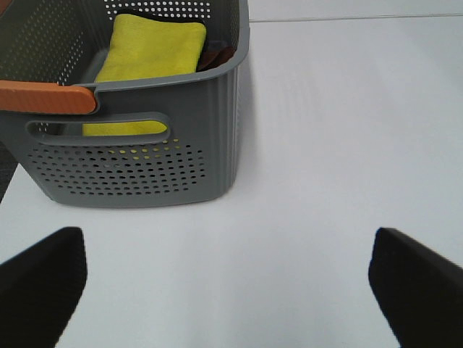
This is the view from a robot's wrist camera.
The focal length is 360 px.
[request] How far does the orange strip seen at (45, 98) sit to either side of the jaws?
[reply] Approximately 131 millimetres left.
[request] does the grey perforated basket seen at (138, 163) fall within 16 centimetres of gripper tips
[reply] No
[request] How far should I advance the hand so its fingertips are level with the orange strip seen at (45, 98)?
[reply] Close to 159 millimetres.
